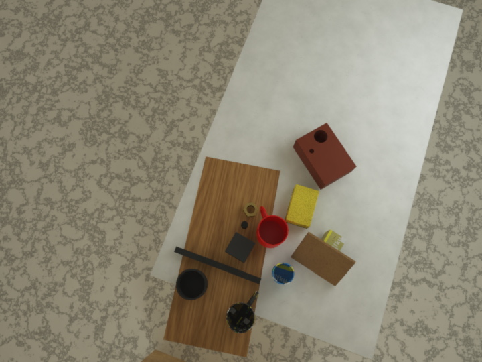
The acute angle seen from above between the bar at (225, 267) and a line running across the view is 20 degrees.
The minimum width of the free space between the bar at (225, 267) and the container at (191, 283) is 23 mm.
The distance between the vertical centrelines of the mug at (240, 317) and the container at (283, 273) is 162 mm.
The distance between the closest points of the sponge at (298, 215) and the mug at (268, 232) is 15 mm.
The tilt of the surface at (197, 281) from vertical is 90 degrees.
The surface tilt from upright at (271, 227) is 90 degrees.
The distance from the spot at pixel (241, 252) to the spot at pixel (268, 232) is 106 mm.
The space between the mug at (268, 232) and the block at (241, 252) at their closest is 13 mm.
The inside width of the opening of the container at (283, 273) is 53 mm.
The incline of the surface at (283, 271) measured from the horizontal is 0 degrees.
